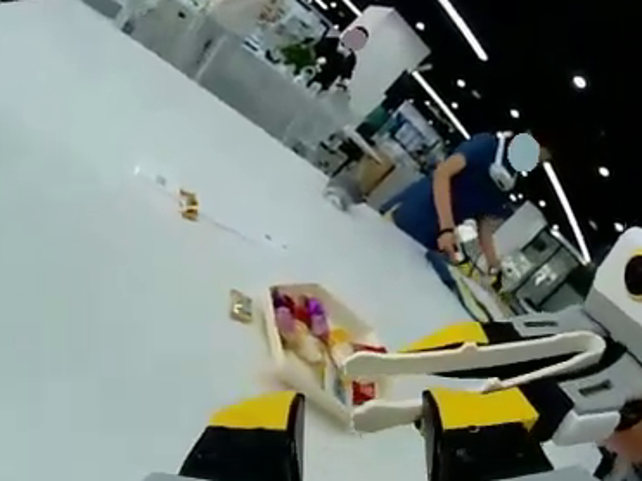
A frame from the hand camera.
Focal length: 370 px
Q1. Which of the spot at (397,469) and the spot at (580,220) is at the front, depth-wise? Reply in plain English.
A1. That would be the spot at (397,469).

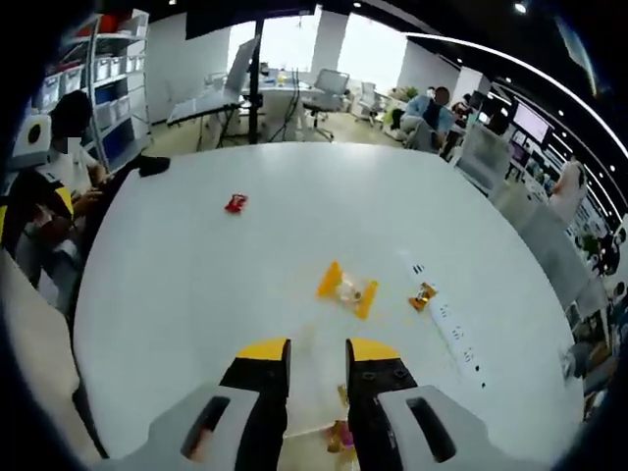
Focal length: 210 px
Q2. Which of the spot at (210,244) and the spot at (178,372) is at the front, depth-wise? Reply in plain English.
A2. That would be the spot at (178,372).

